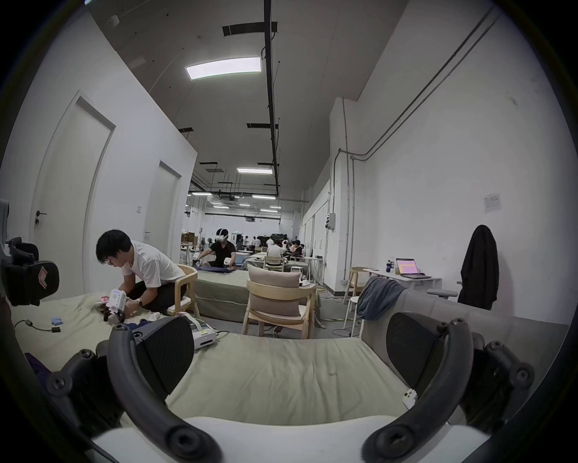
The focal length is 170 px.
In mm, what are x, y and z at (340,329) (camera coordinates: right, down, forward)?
(641, 1202, 1841)

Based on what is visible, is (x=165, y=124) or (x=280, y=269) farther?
(x=280, y=269)

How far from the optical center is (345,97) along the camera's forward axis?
3778 mm

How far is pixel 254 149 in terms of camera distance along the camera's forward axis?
7127mm

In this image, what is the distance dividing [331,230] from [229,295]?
302.5 centimetres

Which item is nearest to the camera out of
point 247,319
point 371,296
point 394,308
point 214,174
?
point 394,308

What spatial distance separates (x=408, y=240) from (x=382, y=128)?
2323mm

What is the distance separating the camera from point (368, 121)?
132.42 inches

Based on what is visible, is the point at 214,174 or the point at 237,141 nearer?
the point at 237,141

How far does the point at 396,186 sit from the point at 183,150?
421.8 cm

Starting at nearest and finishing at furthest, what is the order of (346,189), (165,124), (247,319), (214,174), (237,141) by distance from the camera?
(247,319)
(165,124)
(346,189)
(237,141)
(214,174)

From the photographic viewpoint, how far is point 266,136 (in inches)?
243.44

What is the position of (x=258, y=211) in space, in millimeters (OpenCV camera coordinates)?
(-1445, -955, 7940)

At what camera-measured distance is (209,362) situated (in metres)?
0.527

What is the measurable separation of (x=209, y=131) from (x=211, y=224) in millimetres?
4269

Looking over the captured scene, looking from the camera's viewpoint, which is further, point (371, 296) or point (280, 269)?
point (280, 269)

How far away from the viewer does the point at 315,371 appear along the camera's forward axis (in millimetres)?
559

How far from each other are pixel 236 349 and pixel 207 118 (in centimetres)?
676.8

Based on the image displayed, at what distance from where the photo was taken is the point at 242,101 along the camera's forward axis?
4160 millimetres

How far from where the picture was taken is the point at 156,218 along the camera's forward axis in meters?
2.531

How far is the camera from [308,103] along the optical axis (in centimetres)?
423.8

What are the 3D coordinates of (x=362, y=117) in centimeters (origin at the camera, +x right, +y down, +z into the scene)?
(194.5, -301.2, 359.7)

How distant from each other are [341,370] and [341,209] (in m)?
3.353
